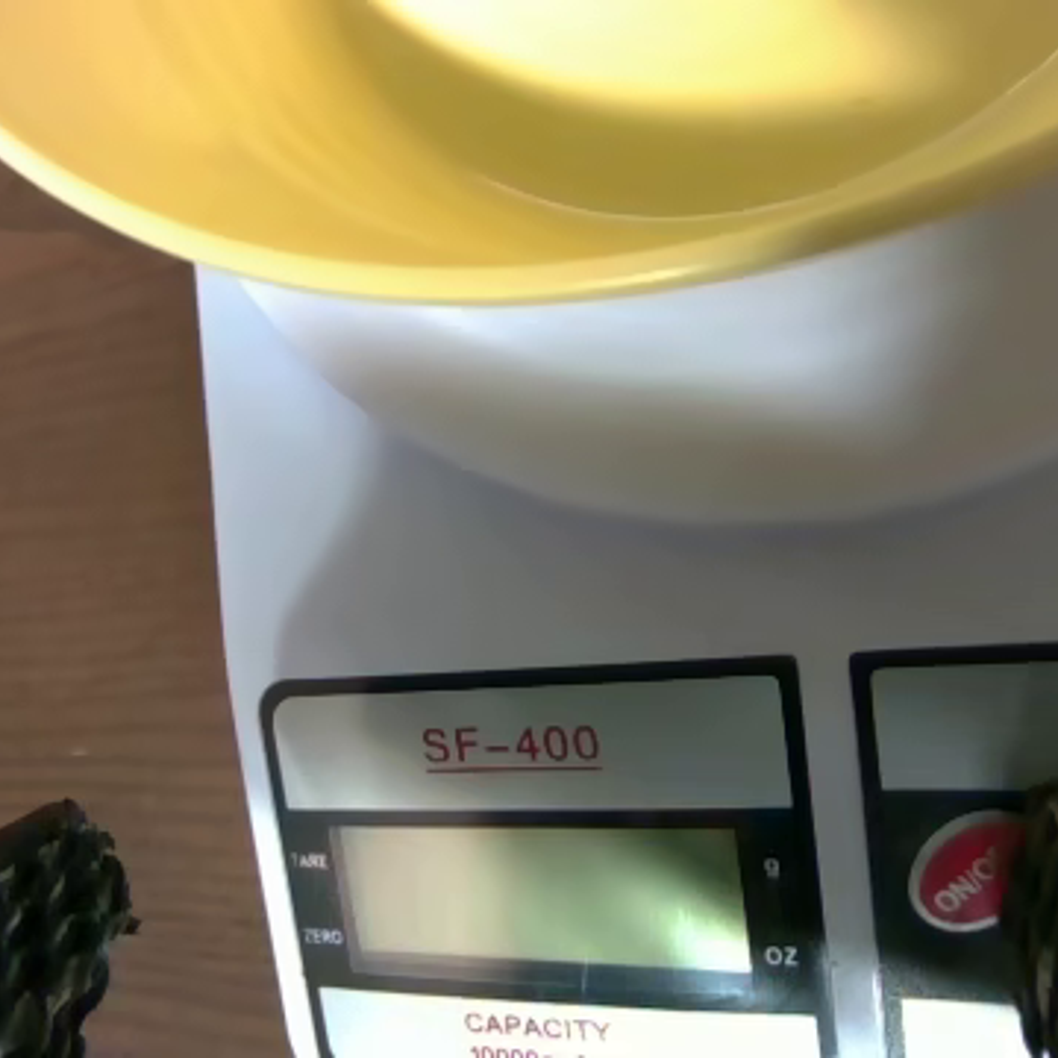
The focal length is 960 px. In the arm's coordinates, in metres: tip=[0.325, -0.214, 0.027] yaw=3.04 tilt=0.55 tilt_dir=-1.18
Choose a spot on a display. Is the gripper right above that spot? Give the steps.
Display: at (498, 918)
Where the gripper would land: (595, 824)
Offset right in the image ≈ -0.013 m
Offset up in the image ≈ -0.013 m
Image right, in the arm's axes = (cos(yaw), sin(yaw)) = (cos(3.04), sin(3.04)) = (-0.995, 0.101)
Image up, in the arm's axes = (-sin(yaw), cos(yaw)) = (-0.101, -0.995)
Move = offset right × image right + offset up × image up = -0.013 × (-0.995, 0.101) + (-0.013) × (-0.101, -0.995) = (0.014, 0.012) m
New position = tip + move = (0.325, -0.214) + (0.014, 0.012) = (0.339, -0.202) m
Distance to move = √(0.014² + 0.012²) = 0.018 m
Lined up (within 0.02 m)? 0.018 < 0.02, so yes
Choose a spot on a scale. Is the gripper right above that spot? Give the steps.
Scale: at (556, 589)
Where the gripper would land: (595, 824)
Offset right in the image ≈ -0.004 m
Offset up in the image ≈ 0.028 m
Image right, in the arm's axes = (cos(yaw), sin(yaw)) = (cos(3.04), sin(3.04)) = (-0.995, 0.101)
Image up, in the arm's axes = (-sin(yaw), cos(yaw)) = (-0.101, -0.995)
Move = offset right × image right + offset up × image up = -0.004 × (-0.995, 0.101) + 0.028 × (-0.101, -0.995) = (0.001, -0.028) m
New position = tip + move = (0.325, -0.214) + (0.001, -0.028) = (0.326, -0.242) m
Distance to move = √(0.001² + (-0.028)²) = 0.028 m
Lined up (within 0.02 m)? 0.028 ≥ 0.02, so no
